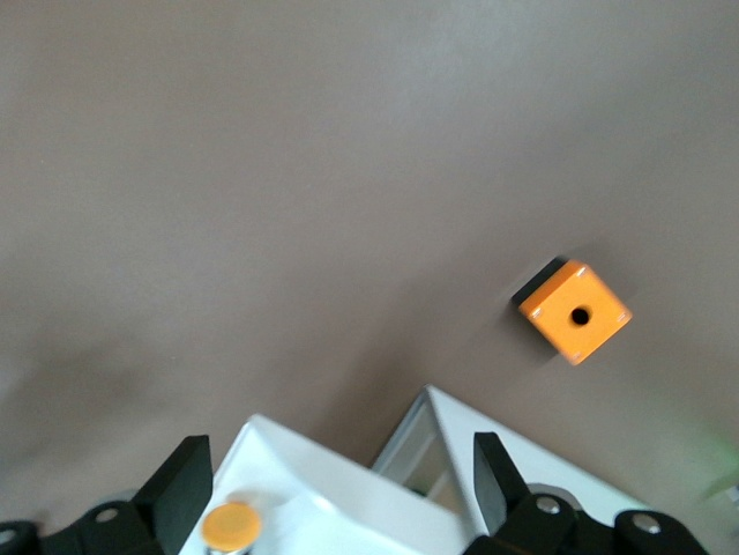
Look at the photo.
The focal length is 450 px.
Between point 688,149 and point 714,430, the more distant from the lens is point 714,430.
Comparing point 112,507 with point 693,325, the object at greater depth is point 693,325.
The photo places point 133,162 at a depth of 47.2 cm.
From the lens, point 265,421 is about 30.4 cm away.
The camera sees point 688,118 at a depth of 46.2 cm.
